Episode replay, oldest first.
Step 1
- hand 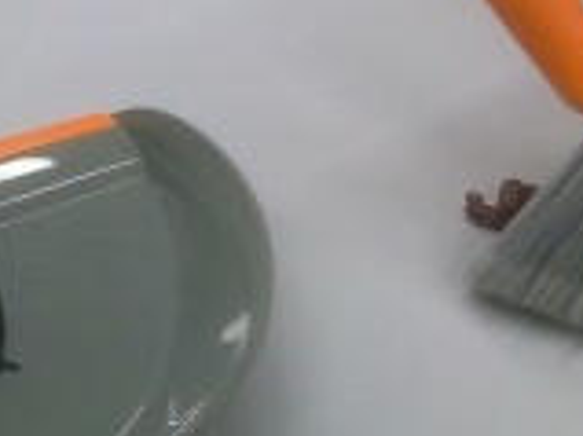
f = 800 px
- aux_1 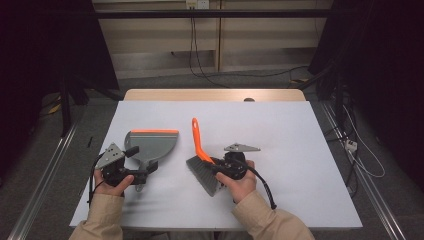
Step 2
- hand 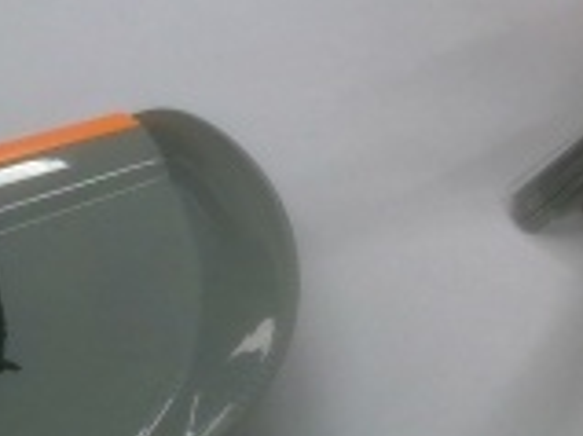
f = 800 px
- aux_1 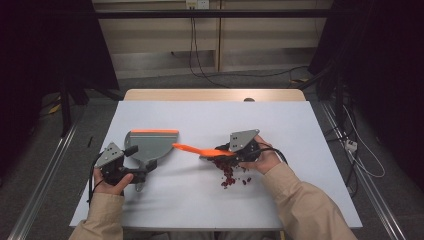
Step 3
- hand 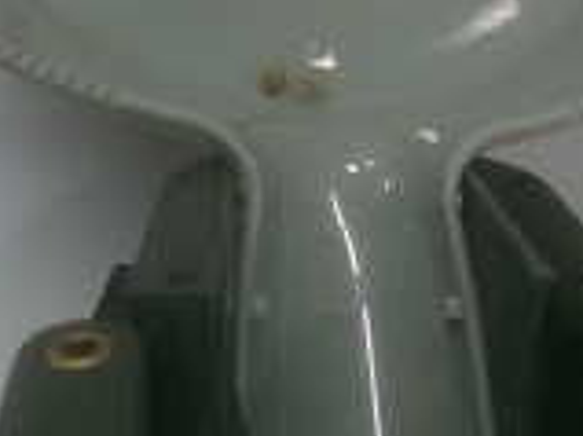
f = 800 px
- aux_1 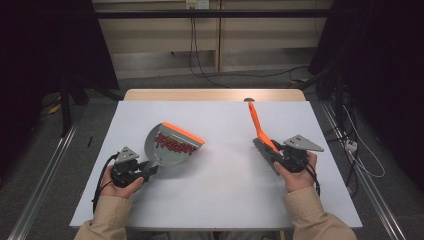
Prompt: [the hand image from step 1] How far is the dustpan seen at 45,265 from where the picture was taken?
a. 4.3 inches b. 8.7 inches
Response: b.

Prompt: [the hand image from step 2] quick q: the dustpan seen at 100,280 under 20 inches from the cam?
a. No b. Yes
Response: b.

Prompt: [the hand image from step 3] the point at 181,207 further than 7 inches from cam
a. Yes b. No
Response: b.

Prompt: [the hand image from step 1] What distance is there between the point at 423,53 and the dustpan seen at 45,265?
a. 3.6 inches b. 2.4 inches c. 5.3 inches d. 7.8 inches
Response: d.

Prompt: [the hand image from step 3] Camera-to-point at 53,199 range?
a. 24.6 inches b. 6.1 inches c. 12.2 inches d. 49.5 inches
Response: b.

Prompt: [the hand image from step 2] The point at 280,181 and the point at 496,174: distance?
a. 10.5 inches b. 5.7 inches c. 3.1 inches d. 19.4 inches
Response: c.

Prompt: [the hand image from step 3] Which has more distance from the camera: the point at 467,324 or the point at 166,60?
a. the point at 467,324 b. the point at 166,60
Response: b.

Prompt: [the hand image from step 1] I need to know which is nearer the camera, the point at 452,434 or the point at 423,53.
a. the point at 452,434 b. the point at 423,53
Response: a.

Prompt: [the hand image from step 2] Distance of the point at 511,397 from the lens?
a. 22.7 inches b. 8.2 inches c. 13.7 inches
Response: b.

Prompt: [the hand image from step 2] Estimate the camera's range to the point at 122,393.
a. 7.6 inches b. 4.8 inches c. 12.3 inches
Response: a.

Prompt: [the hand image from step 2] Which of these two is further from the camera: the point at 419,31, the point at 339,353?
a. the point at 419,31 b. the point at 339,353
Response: a.

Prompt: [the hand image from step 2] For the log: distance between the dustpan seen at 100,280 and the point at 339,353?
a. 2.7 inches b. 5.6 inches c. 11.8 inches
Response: a.

